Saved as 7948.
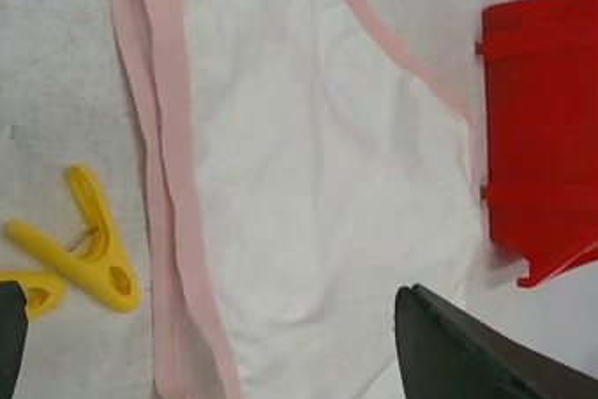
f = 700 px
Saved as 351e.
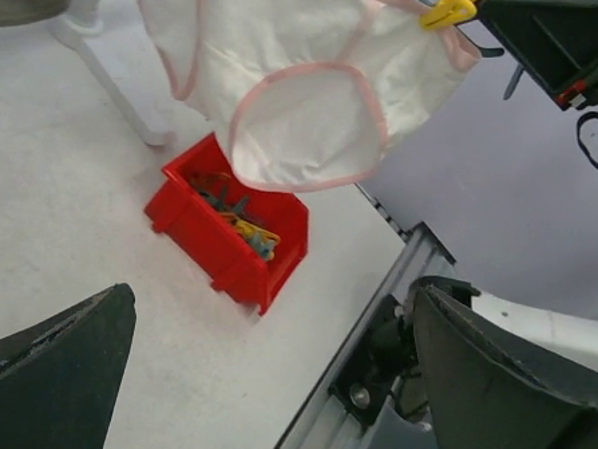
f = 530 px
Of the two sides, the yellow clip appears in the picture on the right.
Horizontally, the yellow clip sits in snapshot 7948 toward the left.
